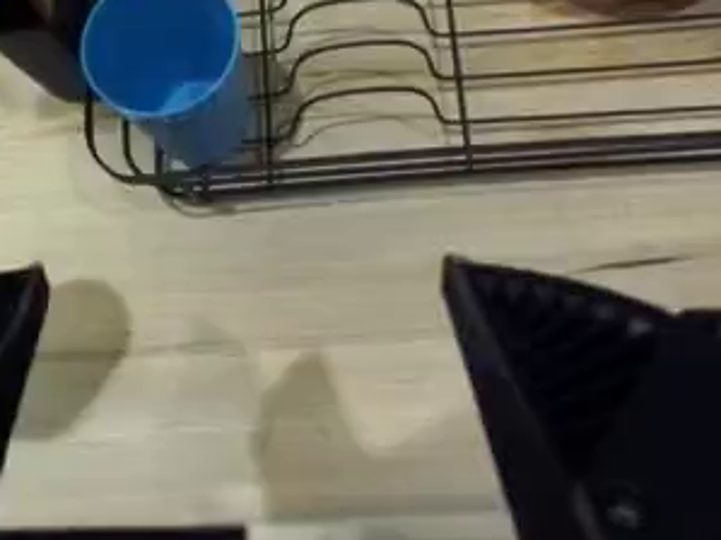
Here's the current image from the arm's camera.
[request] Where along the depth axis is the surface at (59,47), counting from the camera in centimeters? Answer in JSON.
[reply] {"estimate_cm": 40.8}
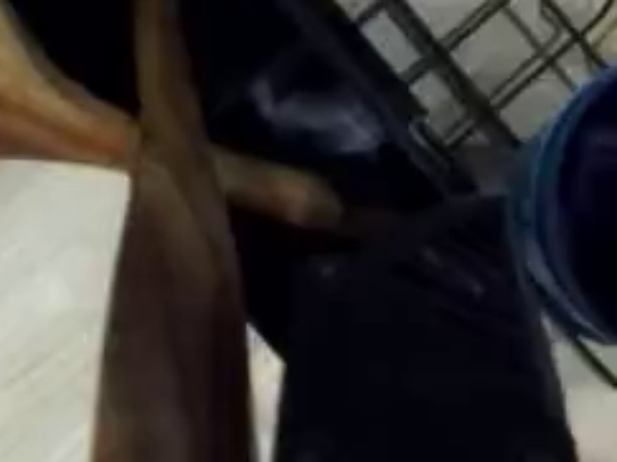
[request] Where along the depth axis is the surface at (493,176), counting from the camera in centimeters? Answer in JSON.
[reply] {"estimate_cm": 33.2}
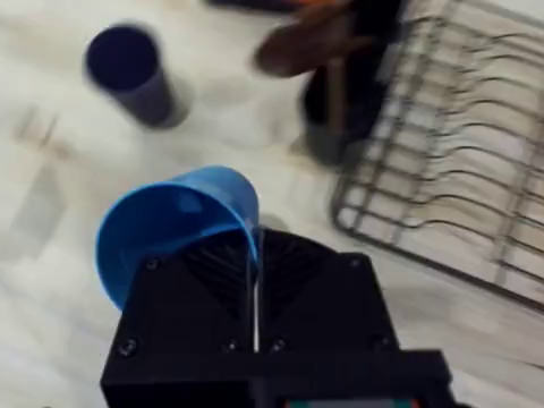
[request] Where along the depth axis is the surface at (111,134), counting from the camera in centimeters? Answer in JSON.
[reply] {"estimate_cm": 48.2}
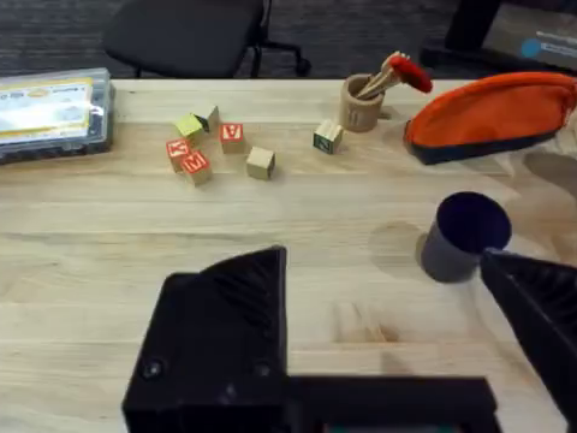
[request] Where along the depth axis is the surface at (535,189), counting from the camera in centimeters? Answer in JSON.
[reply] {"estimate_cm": 59.2}
